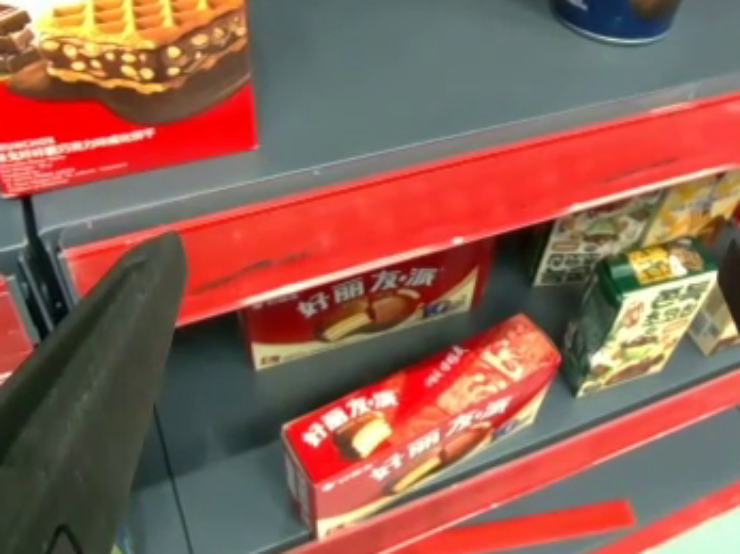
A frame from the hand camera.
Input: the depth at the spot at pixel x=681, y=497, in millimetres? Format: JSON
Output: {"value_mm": 842}
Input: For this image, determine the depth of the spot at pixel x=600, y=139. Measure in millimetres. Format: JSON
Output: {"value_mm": 286}
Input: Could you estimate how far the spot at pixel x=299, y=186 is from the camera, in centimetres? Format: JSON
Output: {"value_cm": 25}
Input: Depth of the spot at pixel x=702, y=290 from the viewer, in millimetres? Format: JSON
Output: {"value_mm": 541}
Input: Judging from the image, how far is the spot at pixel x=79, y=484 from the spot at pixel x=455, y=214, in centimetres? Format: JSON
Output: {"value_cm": 21}
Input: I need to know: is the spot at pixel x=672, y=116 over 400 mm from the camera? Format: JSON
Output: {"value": false}
